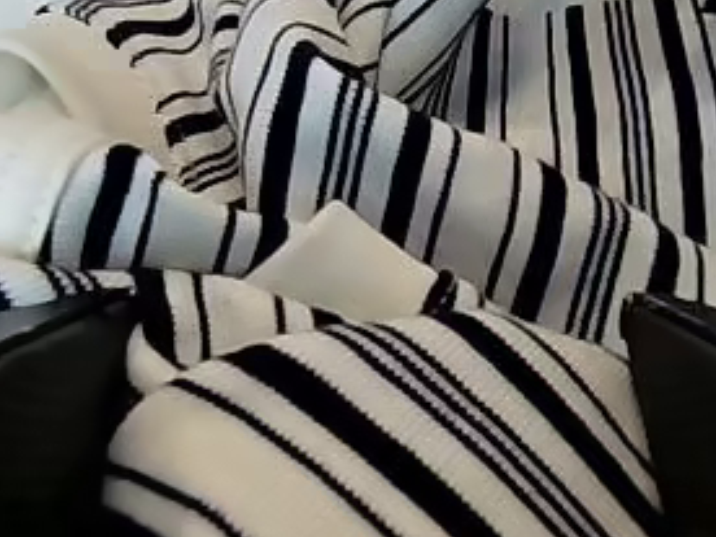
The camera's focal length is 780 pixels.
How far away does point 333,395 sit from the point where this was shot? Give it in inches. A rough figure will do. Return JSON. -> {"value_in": 3}
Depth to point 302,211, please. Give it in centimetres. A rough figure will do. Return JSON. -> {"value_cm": 12}
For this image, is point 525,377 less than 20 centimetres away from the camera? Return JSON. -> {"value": true}
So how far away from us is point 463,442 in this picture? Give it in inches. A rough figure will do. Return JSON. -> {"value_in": 3}
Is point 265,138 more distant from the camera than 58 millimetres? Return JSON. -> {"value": true}
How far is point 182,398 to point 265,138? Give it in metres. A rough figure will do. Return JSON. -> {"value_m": 0.05}
